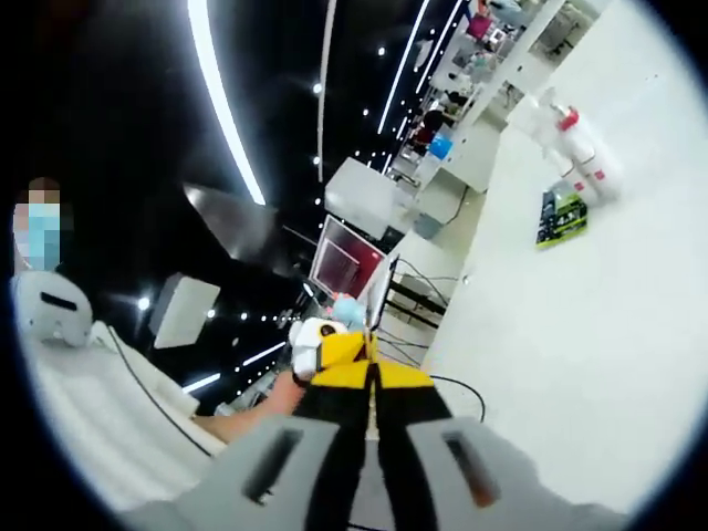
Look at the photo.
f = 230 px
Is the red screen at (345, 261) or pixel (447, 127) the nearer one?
the red screen at (345, 261)
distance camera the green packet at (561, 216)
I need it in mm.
292 millimeters
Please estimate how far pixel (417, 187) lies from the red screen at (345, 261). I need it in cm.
356.3 centimeters
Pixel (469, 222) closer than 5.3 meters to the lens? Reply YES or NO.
YES
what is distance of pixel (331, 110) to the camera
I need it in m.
3.340 meters
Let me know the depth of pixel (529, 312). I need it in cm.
28.7 centimeters
